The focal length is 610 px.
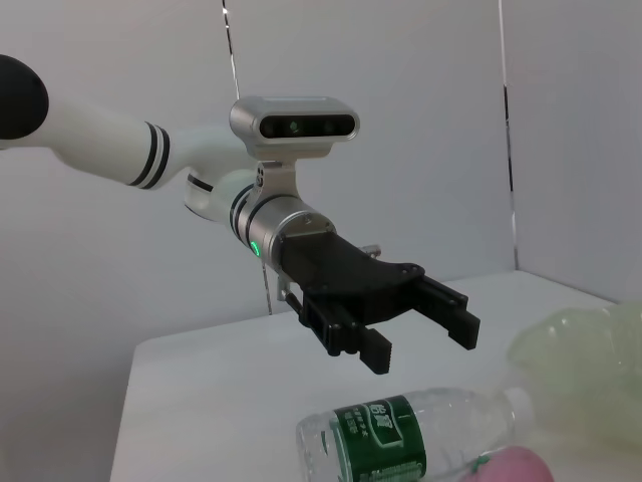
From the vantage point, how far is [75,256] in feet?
2.706

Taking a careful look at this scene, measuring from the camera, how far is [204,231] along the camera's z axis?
33.63 inches

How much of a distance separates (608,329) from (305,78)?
502 mm

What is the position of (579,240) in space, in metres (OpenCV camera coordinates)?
(0.329, -0.003, 0.800)

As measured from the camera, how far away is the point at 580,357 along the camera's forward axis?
0.549m

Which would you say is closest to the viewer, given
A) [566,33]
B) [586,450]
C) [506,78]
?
[586,450]

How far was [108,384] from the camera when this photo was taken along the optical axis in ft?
2.836

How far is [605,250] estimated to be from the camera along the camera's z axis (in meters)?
0.756

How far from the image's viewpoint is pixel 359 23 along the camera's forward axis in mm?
839

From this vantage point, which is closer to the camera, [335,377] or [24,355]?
[335,377]

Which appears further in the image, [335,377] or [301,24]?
[301,24]

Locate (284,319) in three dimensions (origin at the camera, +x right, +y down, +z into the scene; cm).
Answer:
(-6.2, 10.9, 85.9)

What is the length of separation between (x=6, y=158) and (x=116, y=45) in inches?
7.94

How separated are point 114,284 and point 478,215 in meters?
0.541

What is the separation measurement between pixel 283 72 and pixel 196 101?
0.124 metres

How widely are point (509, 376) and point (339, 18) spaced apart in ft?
1.707

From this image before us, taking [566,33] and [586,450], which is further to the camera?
[566,33]

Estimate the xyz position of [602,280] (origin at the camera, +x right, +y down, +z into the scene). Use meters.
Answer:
(0.345, 0.048, 0.770)

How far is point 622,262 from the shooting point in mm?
730

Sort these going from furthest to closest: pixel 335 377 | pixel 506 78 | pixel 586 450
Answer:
1. pixel 506 78
2. pixel 335 377
3. pixel 586 450

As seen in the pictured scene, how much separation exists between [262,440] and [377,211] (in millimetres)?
449

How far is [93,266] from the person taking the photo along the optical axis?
832mm

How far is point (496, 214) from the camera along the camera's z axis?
3.063 ft
